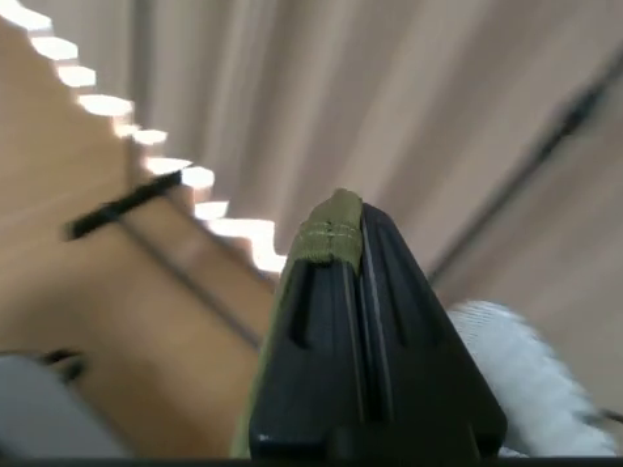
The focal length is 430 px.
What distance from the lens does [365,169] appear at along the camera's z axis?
2.894 ft

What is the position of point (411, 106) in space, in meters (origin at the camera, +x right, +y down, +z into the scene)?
(0.178, -0.224, 0.757)

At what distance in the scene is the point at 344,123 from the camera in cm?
83.4

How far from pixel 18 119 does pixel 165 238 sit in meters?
0.56

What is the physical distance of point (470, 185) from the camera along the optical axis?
0.77 meters

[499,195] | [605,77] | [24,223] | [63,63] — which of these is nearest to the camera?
[605,77]

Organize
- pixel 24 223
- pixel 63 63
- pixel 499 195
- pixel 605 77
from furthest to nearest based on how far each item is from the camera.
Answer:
1. pixel 63 63
2. pixel 24 223
3. pixel 499 195
4. pixel 605 77

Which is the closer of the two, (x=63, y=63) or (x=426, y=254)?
(x=426, y=254)

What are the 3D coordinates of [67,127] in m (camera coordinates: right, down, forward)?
(-0.690, -0.300, 1.219)

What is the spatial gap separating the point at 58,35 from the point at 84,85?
5.55 inches

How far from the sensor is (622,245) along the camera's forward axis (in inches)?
26.54

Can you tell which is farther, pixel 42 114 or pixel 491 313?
pixel 42 114

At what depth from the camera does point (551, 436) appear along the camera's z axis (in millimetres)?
670

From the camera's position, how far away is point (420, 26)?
0.66 meters

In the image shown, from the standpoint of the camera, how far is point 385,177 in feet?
2.88

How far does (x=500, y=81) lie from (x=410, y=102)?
0.509 feet

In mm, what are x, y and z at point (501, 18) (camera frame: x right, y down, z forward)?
(272, -306, 604)

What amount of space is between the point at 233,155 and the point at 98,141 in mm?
438

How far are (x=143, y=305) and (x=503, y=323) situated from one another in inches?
29.61

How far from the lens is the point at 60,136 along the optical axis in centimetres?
119.6

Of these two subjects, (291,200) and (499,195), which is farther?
(291,200)

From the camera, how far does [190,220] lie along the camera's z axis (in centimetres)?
113.8

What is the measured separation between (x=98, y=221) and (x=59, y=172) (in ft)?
0.65
